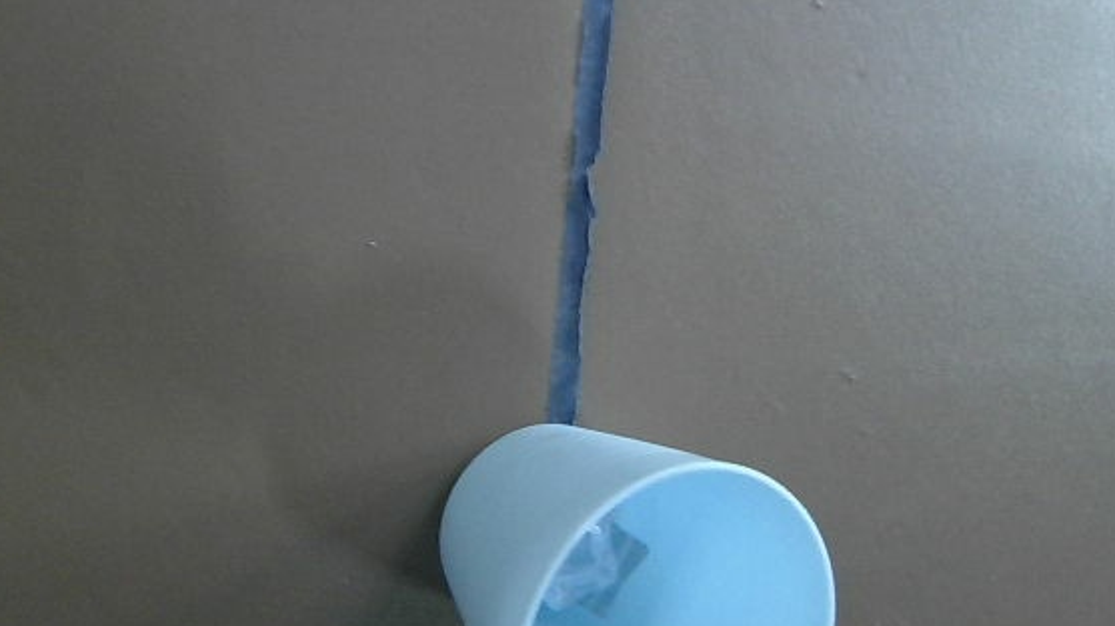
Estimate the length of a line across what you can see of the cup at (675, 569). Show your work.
Real span ≈ 9.2 cm
Endpoints: (445, 569), (829, 569)
Span in the image = 829 - 445 = 384 px
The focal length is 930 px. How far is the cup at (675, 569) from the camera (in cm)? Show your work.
Distance from the camera = focal length * real span / span in the image = 930 * 9.2 / 384 = 22.3 cm
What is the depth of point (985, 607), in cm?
35.1
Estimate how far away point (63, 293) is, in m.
0.212
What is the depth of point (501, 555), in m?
0.202
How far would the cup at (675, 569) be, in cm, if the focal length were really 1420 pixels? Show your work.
Distance from the camera = focal length * real span / span in the image = 1420 * 9.2 / 384 = 34.0 cm
